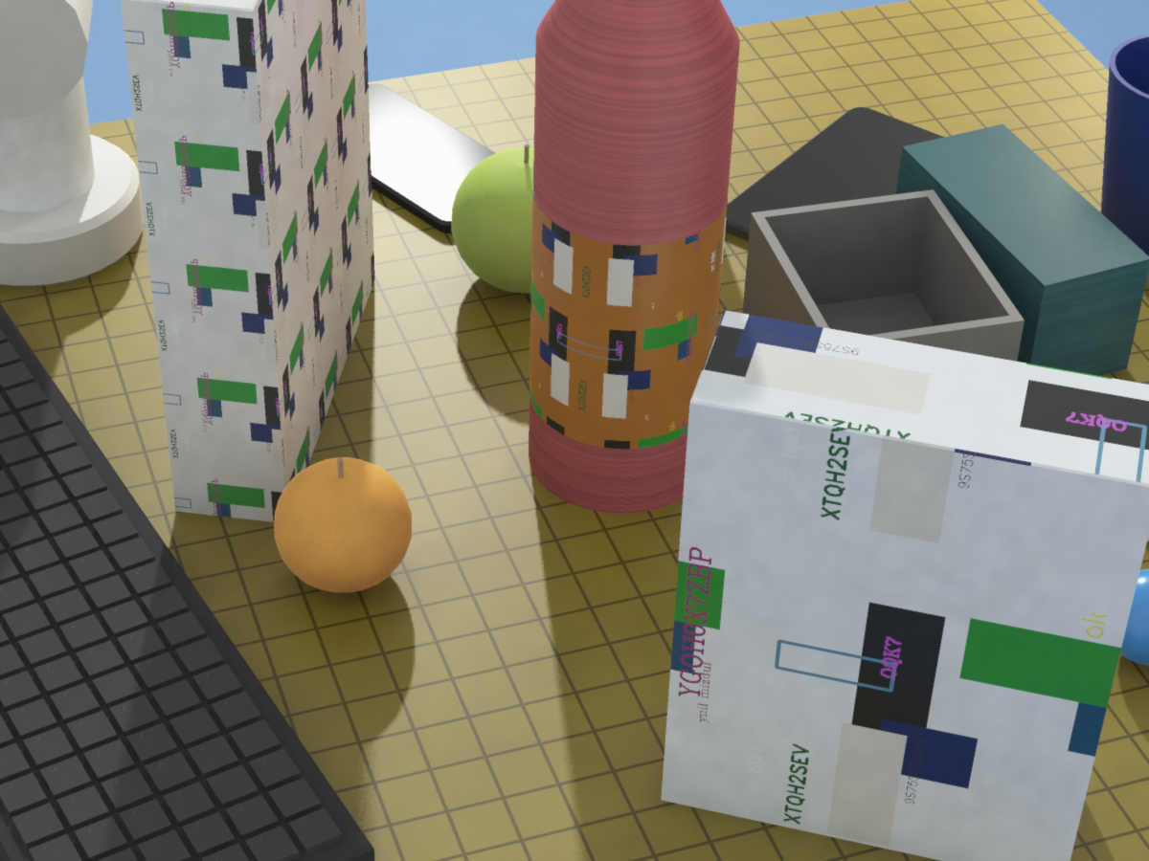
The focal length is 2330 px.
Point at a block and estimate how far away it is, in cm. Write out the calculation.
Location: (1038, 247)
Endpoints: (957, 134), (1126, 369)
Apparent size = sqrt((1126 - 957)**2 + (369 - 134)**2) = 289 px
Real size ~ 15.7 cm
Depth = focal length * real size / apparent size = 2330 * 15.7 / 289 = 126.6 cm
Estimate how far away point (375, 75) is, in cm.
265.8
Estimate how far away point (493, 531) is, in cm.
110.3
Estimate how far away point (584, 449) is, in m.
1.096
